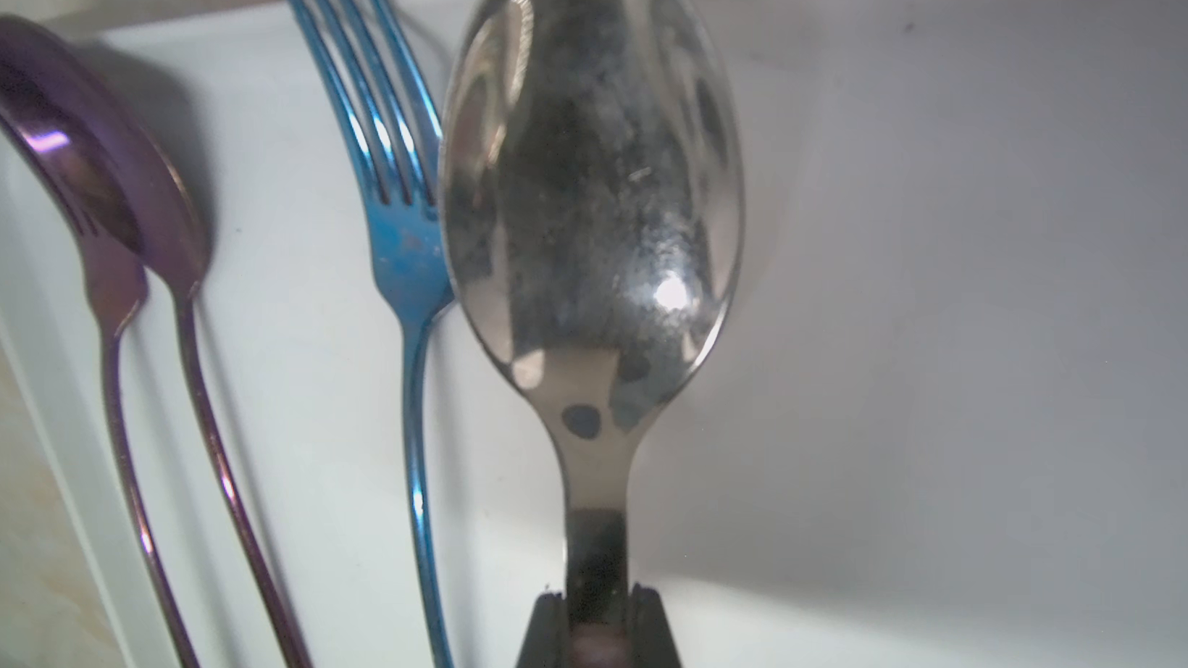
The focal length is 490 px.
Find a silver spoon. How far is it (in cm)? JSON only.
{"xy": [592, 174], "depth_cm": 7.0}
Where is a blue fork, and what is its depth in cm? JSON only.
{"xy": [393, 172], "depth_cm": 9.2}
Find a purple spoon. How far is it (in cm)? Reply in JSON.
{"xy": [176, 238], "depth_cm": 10.7}
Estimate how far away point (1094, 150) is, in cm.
6.4
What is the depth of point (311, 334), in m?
0.113
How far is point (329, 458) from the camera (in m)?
0.124
